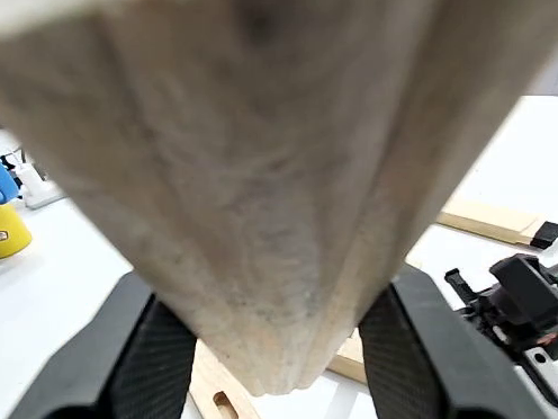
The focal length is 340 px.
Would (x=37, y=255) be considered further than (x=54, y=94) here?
Yes

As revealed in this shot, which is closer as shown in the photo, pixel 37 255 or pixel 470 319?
pixel 470 319

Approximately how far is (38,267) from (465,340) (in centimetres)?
57.9

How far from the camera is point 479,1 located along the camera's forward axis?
0.037m

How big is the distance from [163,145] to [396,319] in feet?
0.169

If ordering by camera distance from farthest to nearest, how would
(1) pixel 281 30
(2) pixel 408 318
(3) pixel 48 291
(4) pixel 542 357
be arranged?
(3) pixel 48 291 > (4) pixel 542 357 > (2) pixel 408 318 > (1) pixel 281 30

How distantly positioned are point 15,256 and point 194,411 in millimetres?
448

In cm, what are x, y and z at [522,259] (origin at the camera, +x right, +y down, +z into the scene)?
(13.4, 2.8, 18.9)

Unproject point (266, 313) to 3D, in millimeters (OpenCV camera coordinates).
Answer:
(-3, 21, 67)

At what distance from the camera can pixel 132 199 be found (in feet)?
0.155

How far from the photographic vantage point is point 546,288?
181mm

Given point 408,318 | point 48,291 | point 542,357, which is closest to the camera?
point 408,318

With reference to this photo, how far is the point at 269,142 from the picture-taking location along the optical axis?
0.041 meters

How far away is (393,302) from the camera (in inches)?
2.62

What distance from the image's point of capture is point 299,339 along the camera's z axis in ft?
0.250

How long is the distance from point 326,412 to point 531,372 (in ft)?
0.450

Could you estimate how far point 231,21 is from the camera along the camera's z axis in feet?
0.115

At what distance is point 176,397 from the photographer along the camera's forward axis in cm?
7.1

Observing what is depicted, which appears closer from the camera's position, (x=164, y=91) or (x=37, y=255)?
(x=164, y=91)

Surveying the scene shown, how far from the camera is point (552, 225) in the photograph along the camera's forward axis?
0.358 metres

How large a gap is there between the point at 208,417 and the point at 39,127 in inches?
10.22

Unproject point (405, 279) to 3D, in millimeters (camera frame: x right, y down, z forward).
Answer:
(27, 15, 71)
